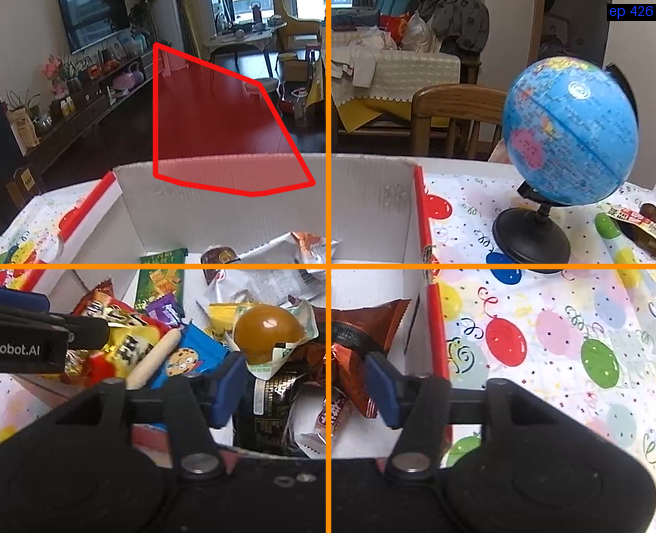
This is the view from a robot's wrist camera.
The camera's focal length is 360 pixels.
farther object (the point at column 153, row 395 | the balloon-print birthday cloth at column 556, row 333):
The balloon-print birthday cloth at column 556, row 333.
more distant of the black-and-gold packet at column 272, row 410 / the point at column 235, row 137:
The point at column 235, row 137.
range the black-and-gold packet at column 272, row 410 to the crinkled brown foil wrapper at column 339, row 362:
0.050 m.
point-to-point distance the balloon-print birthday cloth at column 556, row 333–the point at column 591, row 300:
0.072 m.
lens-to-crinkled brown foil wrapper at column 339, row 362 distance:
0.206 m.
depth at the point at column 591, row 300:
0.292 m.
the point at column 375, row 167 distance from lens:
0.269 m.
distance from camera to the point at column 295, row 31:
3.542 m.
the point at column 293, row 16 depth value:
3.474 m.
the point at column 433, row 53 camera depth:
1.544 m.
